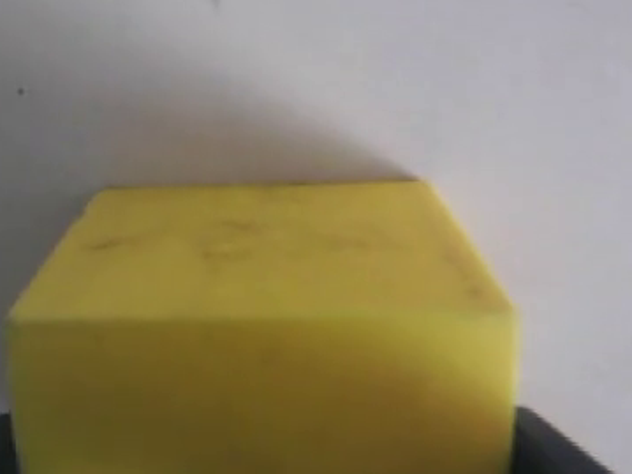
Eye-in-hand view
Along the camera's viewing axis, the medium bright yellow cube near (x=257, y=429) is 9.4 centimetres out.
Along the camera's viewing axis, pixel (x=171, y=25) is 14.8 centimetres out.
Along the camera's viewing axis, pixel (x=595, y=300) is 16.8 centimetres out.
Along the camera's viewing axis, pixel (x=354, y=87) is 15.3 centimetres out.
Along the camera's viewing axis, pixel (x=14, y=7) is 14.6 centimetres out.
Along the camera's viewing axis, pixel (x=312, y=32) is 15.0 centimetres out.
